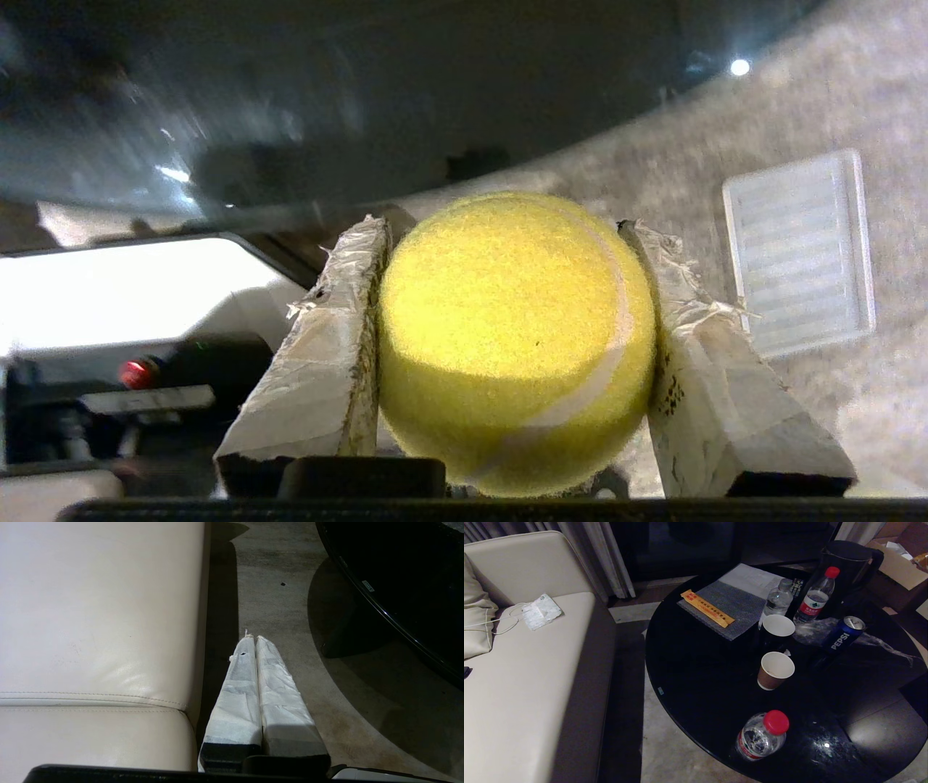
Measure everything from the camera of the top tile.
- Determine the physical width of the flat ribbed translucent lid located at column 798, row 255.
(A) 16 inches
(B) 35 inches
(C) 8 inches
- (C) 8 inches
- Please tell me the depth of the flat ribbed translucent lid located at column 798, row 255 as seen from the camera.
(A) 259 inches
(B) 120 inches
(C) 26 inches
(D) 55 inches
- (C) 26 inches
